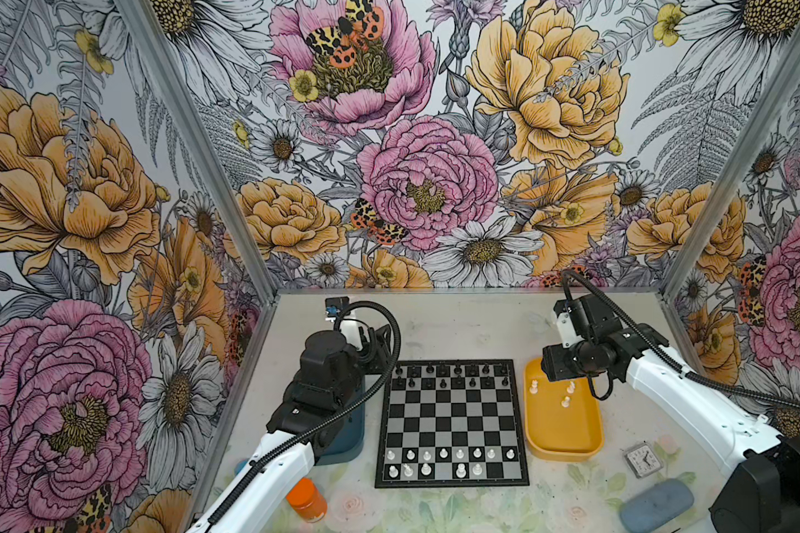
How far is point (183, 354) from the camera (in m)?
0.885
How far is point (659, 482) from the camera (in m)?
0.879
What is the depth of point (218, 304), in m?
1.029
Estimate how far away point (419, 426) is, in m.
0.940
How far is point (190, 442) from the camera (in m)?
0.903
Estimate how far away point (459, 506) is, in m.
0.853
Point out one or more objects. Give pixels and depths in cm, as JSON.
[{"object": "black and white chessboard", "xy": [462, 427], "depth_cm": 93.6}]
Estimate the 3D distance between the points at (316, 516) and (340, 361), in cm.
40.3
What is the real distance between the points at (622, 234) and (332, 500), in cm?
96.9
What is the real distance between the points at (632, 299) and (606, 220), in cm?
27.2
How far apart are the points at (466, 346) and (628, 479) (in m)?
0.484
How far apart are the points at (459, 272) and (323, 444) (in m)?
0.767
